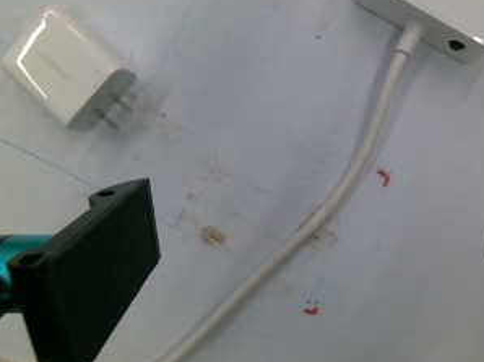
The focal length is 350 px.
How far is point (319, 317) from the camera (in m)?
0.229
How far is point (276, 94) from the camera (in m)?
0.213
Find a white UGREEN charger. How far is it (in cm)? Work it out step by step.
Pixel: (70, 72)
Opposite edges: (46, 106), (102, 43)
Apparent span = sqrt((102 - 46)^2 + (106 - 43)^2) = 84 px
Physical span: about 4.9 cm
Depth = focal length * physical span / apparent span = 350 * 4.9 / 84 = 20.4 cm
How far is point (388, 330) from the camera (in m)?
0.230
